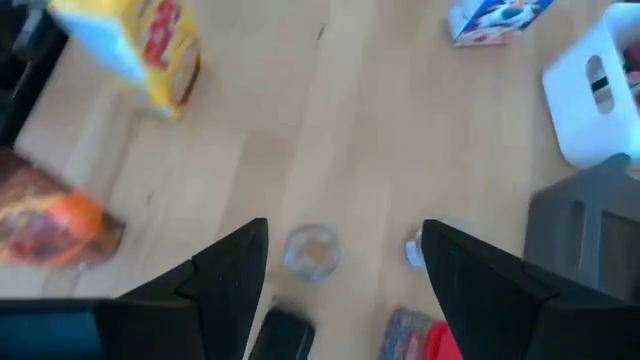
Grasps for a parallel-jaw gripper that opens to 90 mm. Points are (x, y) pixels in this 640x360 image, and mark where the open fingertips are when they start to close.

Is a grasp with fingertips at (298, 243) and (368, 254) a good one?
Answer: No

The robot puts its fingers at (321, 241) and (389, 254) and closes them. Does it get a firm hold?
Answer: No

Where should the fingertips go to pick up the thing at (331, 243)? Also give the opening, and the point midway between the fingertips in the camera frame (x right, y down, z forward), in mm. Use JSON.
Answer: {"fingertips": [[292, 222], [326, 290]], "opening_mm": 57, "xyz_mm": [-7, 59, 246]}

